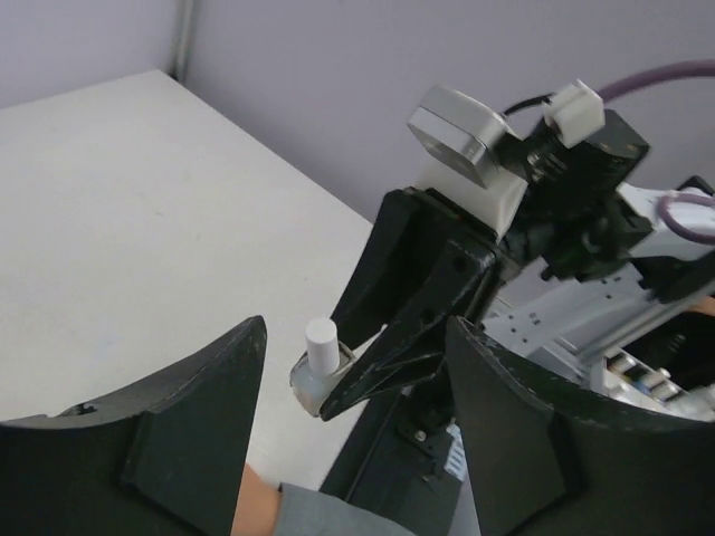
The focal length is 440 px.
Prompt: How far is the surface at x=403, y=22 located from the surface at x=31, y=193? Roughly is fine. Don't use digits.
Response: fifty-nine centimetres

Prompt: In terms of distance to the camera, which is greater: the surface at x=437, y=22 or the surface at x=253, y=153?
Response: the surface at x=253, y=153

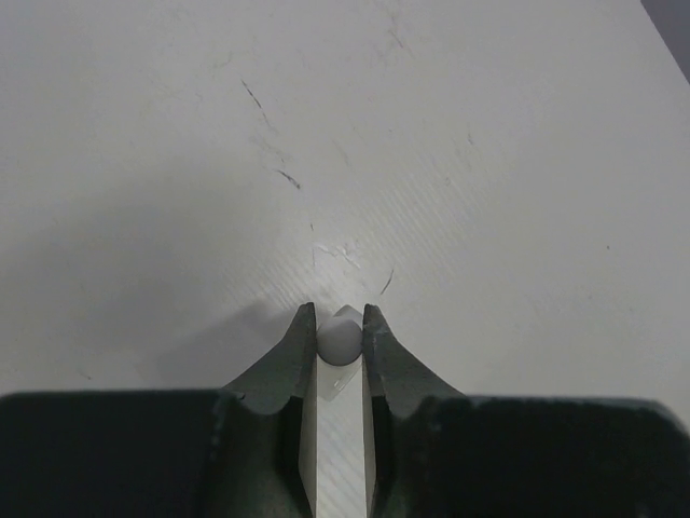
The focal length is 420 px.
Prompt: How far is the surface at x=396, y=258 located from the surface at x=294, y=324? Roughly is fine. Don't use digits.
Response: nine centimetres

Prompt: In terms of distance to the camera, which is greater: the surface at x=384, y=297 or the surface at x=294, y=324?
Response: the surface at x=384, y=297

